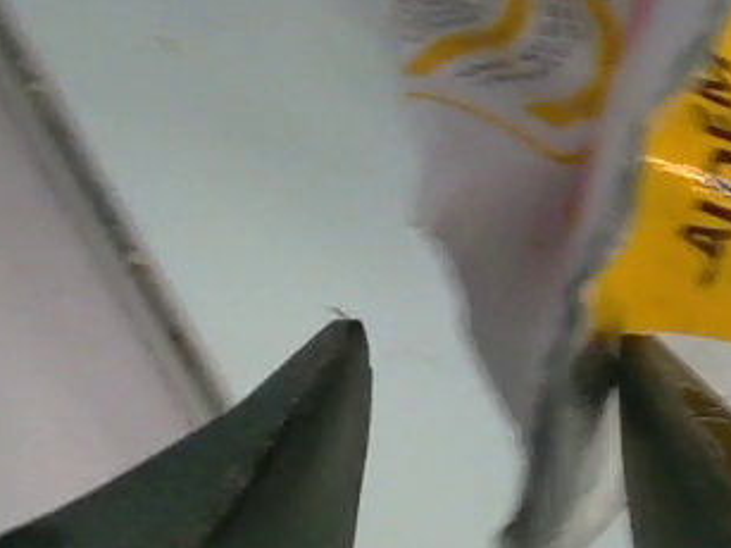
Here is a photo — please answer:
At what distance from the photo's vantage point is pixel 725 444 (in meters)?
0.10

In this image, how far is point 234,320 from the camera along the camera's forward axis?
0.42 meters

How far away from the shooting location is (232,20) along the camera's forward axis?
1.263ft

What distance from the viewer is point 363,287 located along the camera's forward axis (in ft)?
1.32

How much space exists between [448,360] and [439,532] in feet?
0.24

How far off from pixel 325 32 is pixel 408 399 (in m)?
0.15

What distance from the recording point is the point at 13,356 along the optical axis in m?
0.40

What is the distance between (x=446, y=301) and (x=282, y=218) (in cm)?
7.1

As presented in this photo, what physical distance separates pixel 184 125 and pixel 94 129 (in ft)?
0.12

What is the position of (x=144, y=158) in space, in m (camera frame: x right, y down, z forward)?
(-0.084, -0.045, 0.408)

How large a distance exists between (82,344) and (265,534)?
33.6 centimetres

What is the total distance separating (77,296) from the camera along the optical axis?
0.43m

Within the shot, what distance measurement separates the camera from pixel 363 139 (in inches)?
15.18

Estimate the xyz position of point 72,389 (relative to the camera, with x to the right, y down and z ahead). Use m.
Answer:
(-0.112, 0.044, 0.417)

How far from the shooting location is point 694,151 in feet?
0.43

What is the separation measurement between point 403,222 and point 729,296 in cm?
25.1

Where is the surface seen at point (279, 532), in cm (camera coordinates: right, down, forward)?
(-0.9, 2.7, 11.3)

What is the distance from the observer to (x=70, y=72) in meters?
0.41
